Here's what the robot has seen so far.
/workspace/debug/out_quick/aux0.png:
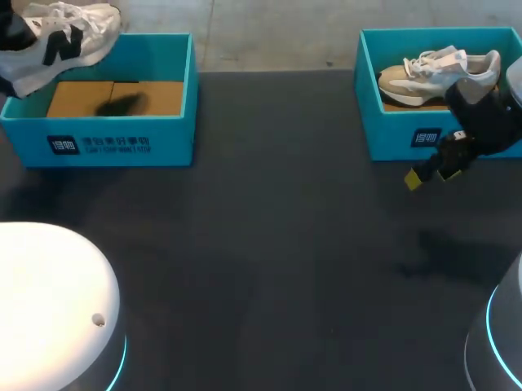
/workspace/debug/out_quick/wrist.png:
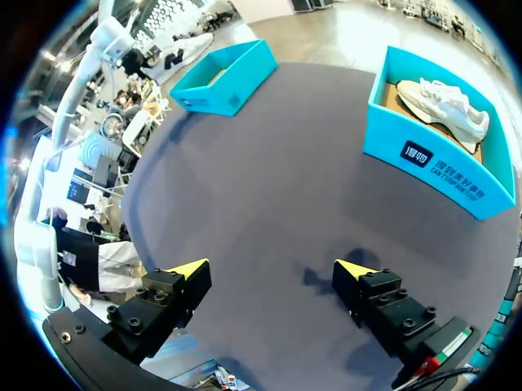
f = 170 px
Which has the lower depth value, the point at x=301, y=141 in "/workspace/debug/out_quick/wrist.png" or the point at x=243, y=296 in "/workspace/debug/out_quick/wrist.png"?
point at x=243, y=296 in "/workspace/debug/out_quick/wrist.png"
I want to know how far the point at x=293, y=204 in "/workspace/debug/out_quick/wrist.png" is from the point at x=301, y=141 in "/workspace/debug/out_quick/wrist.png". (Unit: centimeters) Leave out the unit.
15.4
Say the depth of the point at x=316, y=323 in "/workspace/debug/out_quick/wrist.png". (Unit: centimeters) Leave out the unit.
26.1
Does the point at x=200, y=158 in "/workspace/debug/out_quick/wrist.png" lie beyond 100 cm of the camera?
No
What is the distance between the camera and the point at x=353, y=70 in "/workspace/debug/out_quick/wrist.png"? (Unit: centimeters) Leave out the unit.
39.9
